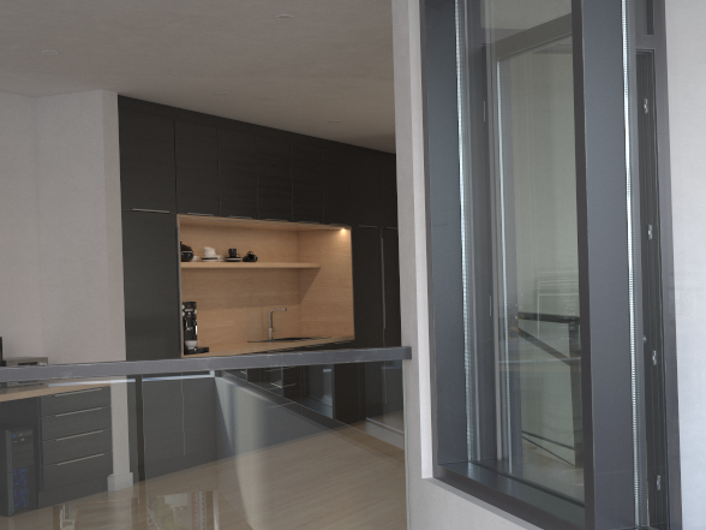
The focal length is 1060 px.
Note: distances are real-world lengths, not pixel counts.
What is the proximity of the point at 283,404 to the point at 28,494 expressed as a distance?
0.93 meters

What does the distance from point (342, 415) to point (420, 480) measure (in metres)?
0.39

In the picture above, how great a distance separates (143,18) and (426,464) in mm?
2779

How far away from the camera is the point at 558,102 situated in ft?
10.7

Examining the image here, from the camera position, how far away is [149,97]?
7.74 m

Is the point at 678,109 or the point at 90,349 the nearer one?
the point at 678,109

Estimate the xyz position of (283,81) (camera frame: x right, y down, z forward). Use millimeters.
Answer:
(-450, -1213, 7157)

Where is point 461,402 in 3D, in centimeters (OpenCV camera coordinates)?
(41, 52, 403)

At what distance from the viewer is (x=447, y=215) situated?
4035 mm

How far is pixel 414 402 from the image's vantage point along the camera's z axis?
4.10 metres

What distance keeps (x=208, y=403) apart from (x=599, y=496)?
1634 millimetres

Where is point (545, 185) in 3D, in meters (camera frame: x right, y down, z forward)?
(0.61, -0.25, 3.35)

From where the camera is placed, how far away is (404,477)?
4.13m

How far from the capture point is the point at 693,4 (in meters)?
2.55

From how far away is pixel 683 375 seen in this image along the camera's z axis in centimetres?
261

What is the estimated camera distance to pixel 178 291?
8.01 meters

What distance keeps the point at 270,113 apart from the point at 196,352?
195 cm

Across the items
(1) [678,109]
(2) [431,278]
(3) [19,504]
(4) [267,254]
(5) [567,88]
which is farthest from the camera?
(4) [267,254]

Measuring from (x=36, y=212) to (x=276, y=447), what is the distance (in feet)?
13.9

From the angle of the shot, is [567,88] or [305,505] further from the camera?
[305,505]

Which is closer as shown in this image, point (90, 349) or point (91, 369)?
point (91, 369)

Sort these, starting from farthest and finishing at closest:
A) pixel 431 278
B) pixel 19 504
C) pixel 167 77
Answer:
pixel 167 77
pixel 431 278
pixel 19 504

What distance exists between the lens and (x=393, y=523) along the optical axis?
13.5 ft
